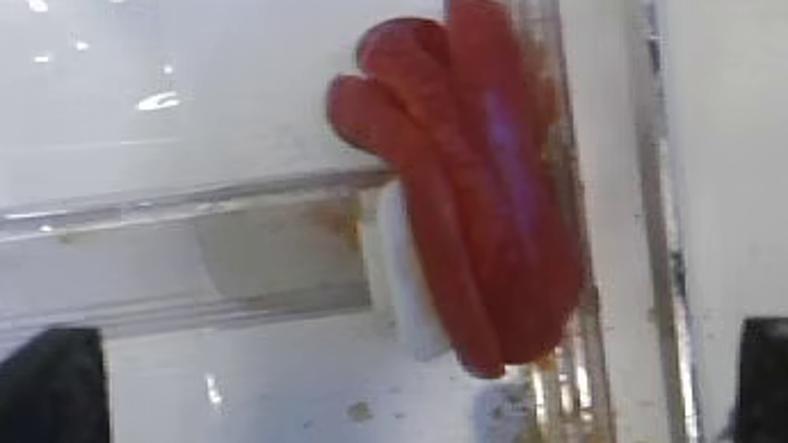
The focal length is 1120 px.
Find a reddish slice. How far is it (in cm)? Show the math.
Pixel: (364, 115)
Edge pixels: (350, 76), (502, 352)
Size in pixels = √((502 - 350)² + (352 - 76)²) = 315 px
Real size ≈ 6.8 cm
Distance from the camera = focal length · real size / size in pixels = 1120 · 6.8 / 315 = 24.2 cm
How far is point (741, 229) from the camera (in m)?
0.284
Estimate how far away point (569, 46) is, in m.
0.281
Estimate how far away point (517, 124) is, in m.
0.237
